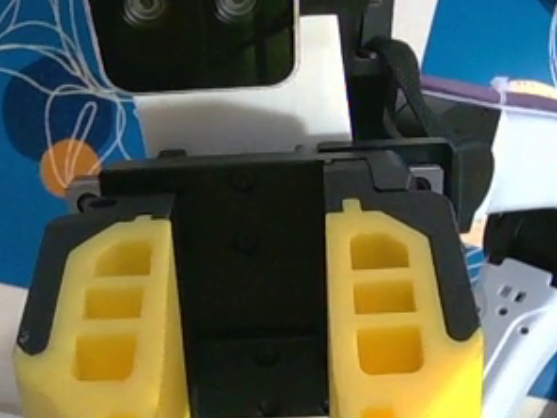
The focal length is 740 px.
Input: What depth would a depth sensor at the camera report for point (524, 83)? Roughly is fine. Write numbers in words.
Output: Seventy-one centimetres
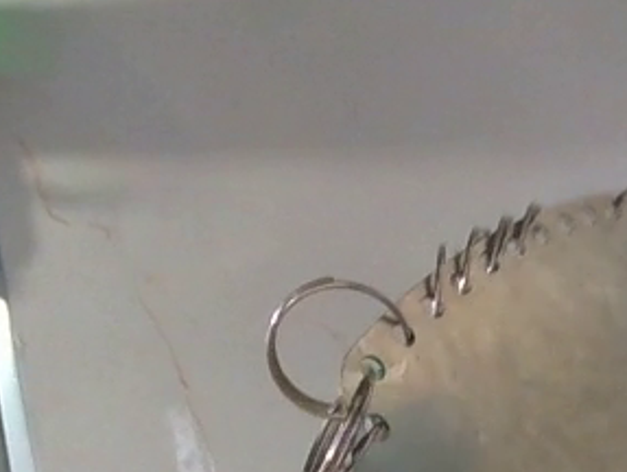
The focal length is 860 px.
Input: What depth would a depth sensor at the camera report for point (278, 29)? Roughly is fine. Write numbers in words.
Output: Thirty-two centimetres
